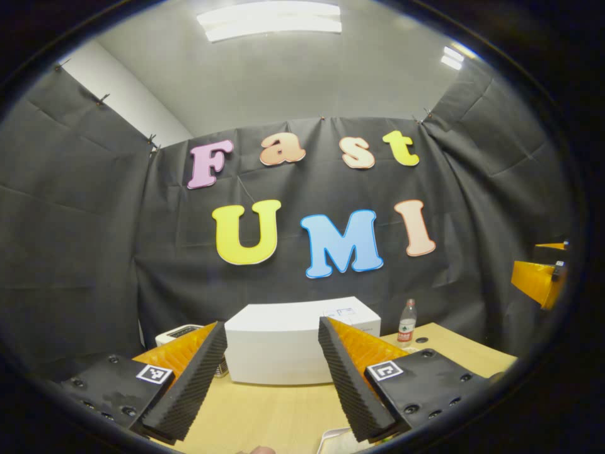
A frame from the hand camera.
point [263, 103] rearward offset from point [326, 312] (inches): 61.0
point [305, 275] depth estimate (inches): 34.1
distance from camera to the white microwave at [299, 346] (inches): 17.2
point [162, 273] distance from lens (inches): 32.4
point [355, 272] depth estimate (inches): 34.2
point [363, 219] z distance from camera (inches): 37.0
point [117, 166] depth from viewpoint (inches): 29.6
